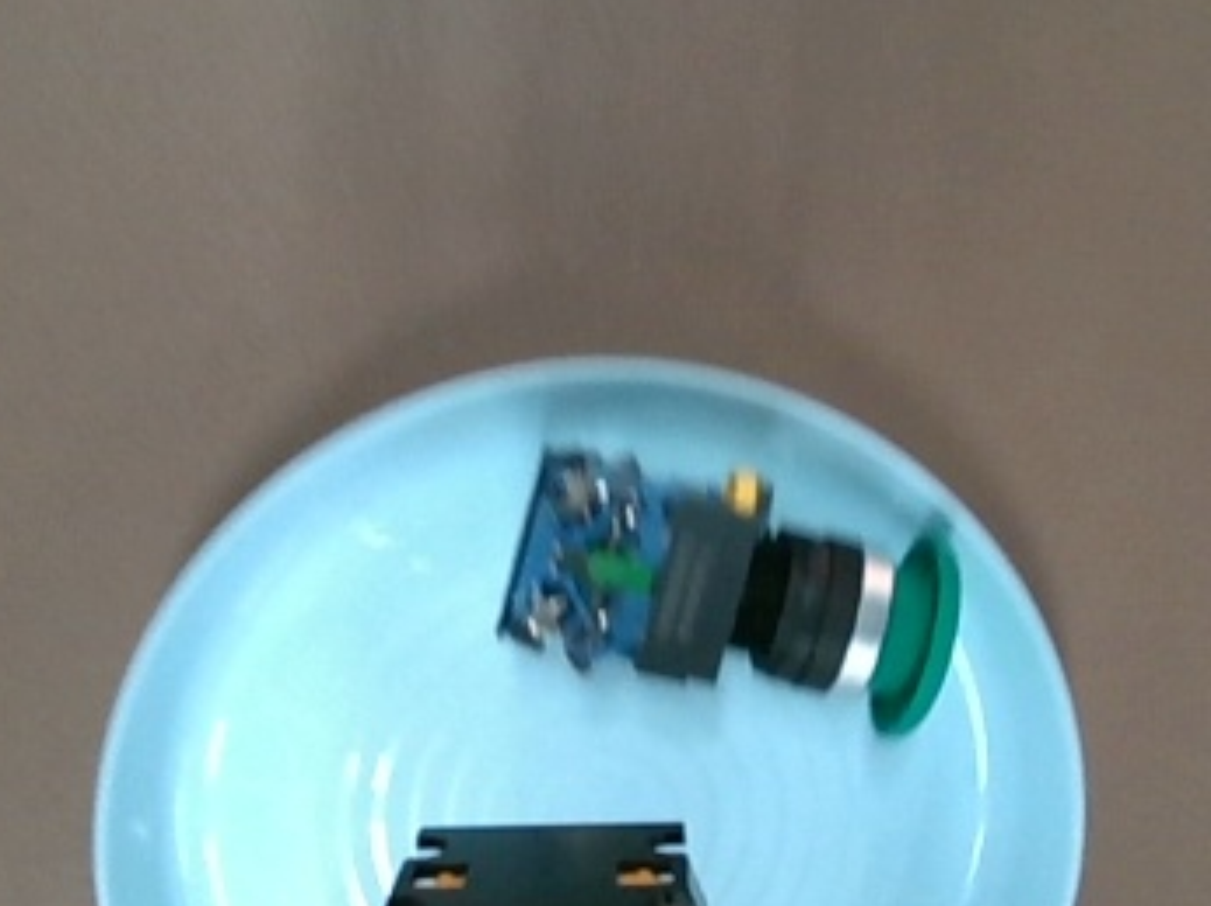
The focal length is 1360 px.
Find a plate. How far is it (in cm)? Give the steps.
Position in the image: (323, 704)
Edges: (118, 708), (1080, 761)
Size in pixels = sqrt((1080 - 118)**2 + (761 - 708)**2) = 963 px
Actual size ~ 17.6 cm
Distance from the camera = focal length * actual size / size in pixels = 1360 * 17.6 / 963 = 24.9 cm
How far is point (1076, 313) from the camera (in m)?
0.26
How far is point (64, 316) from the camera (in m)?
0.24
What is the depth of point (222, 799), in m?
0.26
